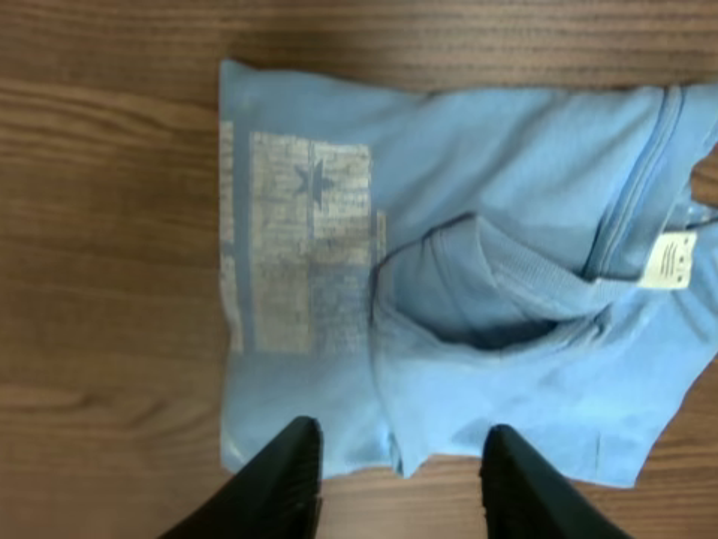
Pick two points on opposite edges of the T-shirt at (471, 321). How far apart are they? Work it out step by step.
Real size: about 18.3 cm
Opposite edges: (467, 455), (480, 88)
Size in pixels = sqrt((480 - 467)^2 + (455 - 88)^2) = 367 px
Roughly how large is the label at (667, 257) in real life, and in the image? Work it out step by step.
Real size: about 2.5 cm
Opposite edges: (663, 288), (672, 233)
Size in pixels = sqrt((672 - 663)^2 + (288 - 233)^2) = 56 px
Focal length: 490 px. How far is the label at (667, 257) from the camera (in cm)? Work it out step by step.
Distance from the camera = focal length * real size / size in pixels = 490 * 2.5 / 56 = 21.9 cm
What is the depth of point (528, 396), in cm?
24.0
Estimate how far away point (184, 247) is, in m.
0.24
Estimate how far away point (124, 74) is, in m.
0.21
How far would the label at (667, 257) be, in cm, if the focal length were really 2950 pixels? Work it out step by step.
Distance from the camera = focal length * real size / size in pixels = 2950 * 2.5 / 56 = 131.7 cm
